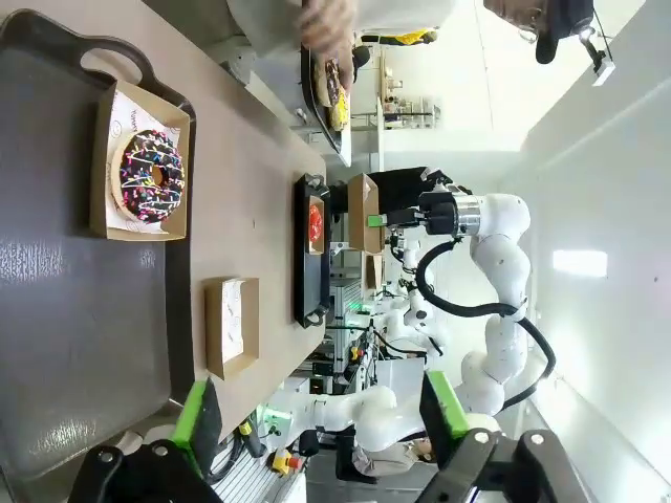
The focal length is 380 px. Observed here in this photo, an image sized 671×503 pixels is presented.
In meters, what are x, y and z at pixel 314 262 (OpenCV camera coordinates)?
(-0.041, 0.009, 1.064)

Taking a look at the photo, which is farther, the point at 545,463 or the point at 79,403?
the point at 79,403

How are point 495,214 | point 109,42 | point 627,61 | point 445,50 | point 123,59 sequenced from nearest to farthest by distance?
point 109,42 → point 123,59 → point 495,214 → point 627,61 → point 445,50

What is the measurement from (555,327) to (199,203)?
3.792 meters

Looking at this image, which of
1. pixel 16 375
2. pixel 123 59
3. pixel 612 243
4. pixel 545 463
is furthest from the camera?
pixel 612 243

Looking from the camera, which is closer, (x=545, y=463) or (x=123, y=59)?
(x=545, y=463)

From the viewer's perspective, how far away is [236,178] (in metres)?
0.624

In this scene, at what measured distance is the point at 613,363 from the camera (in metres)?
2.169

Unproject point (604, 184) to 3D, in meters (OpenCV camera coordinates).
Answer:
(2.143, -0.578, 2.378)

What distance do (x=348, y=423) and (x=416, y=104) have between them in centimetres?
438.2

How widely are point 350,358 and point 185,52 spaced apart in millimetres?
2625

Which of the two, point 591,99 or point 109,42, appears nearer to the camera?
point 109,42

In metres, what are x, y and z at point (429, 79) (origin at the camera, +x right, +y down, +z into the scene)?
(1.257, -2.253, 4.287)

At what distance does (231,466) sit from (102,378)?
699 mm

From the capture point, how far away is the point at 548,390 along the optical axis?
330.1cm

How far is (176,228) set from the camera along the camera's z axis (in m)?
0.403

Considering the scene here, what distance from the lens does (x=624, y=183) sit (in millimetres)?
2084

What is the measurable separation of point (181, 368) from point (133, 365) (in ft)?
0.263

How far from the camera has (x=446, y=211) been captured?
0.739 meters

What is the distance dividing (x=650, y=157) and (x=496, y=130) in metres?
2.627

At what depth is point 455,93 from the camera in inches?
168.54

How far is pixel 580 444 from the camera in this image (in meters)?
2.448

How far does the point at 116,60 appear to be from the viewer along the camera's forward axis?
314 millimetres
